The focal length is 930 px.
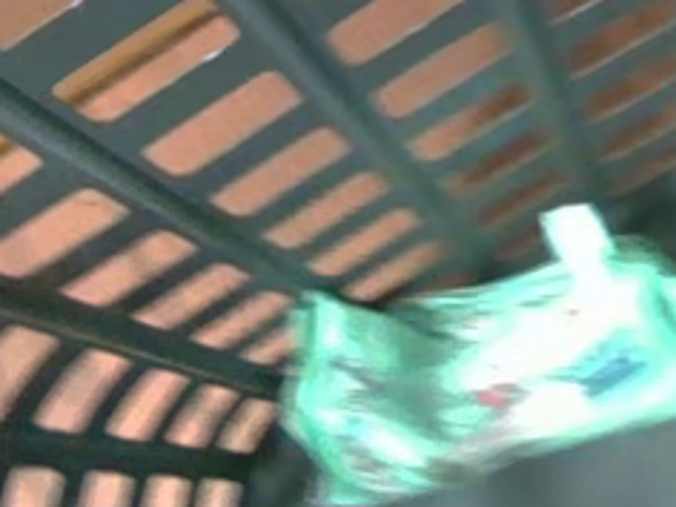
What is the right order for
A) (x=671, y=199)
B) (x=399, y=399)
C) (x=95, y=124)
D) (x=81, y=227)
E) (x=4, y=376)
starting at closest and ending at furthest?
(x=95, y=124), (x=81, y=227), (x=4, y=376), (x=399, y=399), (x=671, y=199)

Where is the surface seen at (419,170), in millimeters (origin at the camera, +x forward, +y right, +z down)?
(200, 18, -18)

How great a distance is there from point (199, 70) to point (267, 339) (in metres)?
0.106

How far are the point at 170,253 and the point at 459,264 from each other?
8.7cm

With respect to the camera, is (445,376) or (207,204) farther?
(445,376)

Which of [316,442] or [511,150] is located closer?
[511,150]

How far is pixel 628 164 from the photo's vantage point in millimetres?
236

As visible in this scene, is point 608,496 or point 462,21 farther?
point 608,496

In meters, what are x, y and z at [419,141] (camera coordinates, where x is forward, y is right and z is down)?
(0.190, 0.017, -0.023)

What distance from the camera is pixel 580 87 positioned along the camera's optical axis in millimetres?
196

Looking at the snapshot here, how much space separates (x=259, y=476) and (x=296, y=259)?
0.095 m

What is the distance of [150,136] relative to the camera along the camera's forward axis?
6.19 inches

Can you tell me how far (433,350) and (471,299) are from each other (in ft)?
0.059

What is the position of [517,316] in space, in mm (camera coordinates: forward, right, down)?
(241, 48, 17)

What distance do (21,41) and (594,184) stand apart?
0.154m

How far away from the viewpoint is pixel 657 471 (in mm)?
251

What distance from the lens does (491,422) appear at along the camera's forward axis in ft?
0.750

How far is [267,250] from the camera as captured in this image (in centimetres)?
20.4

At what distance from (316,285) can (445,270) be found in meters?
0.040

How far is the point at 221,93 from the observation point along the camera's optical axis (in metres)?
0.155

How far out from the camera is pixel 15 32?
5.05 inches

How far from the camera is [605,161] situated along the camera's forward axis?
230 millimetres

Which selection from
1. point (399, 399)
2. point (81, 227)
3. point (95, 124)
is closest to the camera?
point (95, 124)
